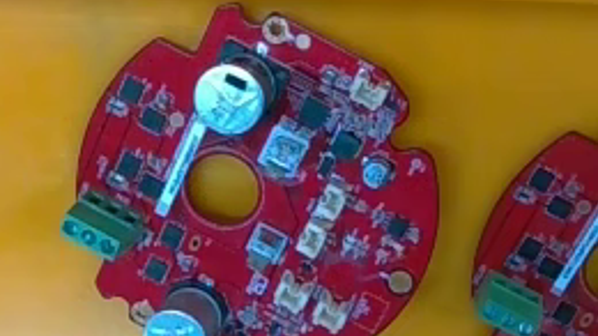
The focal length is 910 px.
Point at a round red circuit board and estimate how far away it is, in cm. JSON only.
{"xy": [334, 233], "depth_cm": 22.6}
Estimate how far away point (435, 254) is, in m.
0.242
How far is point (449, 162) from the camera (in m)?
0.232
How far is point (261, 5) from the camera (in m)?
0.216
